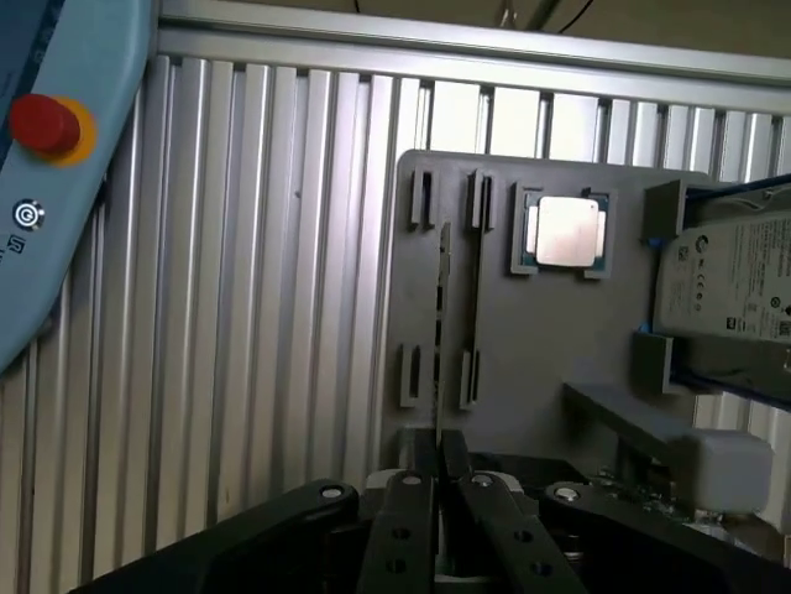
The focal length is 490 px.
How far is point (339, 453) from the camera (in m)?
0.323
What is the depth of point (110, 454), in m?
0.311
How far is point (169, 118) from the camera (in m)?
0.310
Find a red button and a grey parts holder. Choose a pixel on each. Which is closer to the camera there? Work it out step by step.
Red button: pixel (45, 126), depth ≈ 24.2 cm
Grey parts holder: pixel (501, 334), depth ≈ 31.4 cm
Comparison: 24.2 < 31.4
Answer: red button
